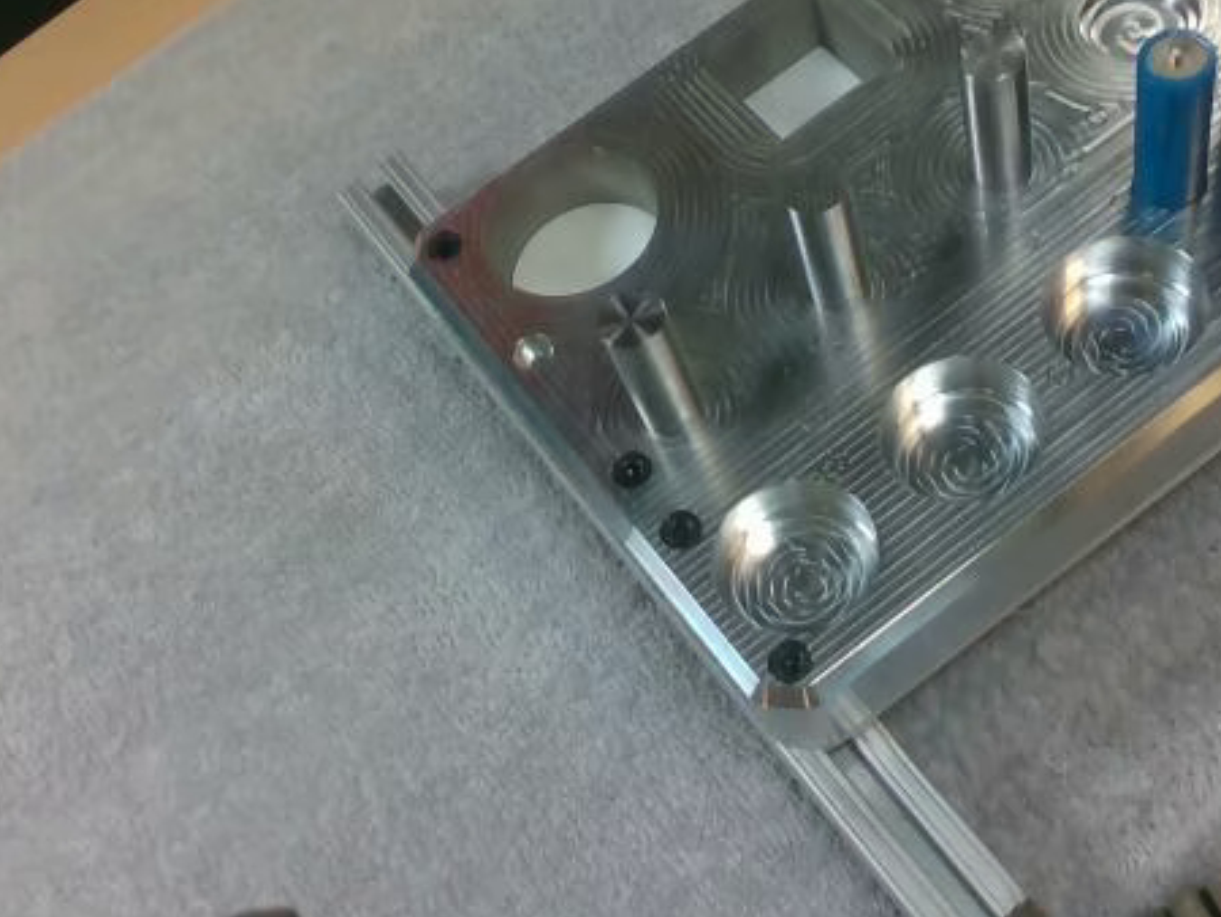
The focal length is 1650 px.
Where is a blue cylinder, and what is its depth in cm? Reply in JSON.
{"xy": [1181, 63], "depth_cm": 38.3}
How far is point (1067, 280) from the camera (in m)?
0.418
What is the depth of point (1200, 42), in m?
0.384
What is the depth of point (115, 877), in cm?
45.6
